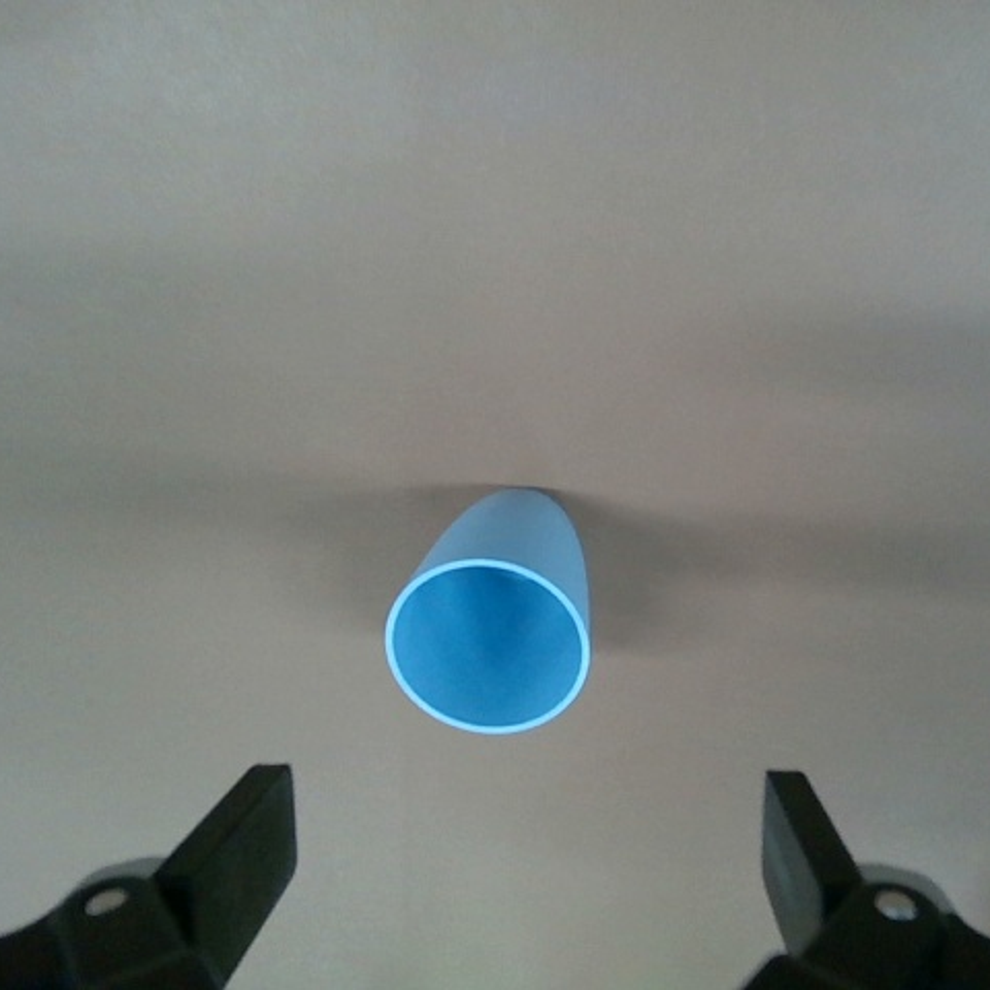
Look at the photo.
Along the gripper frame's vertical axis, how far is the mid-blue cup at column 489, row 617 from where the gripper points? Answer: 2.3 centimeters down.
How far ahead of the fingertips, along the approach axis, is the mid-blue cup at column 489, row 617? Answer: 21.8 centimeters forward.
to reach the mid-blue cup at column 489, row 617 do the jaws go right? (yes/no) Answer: No
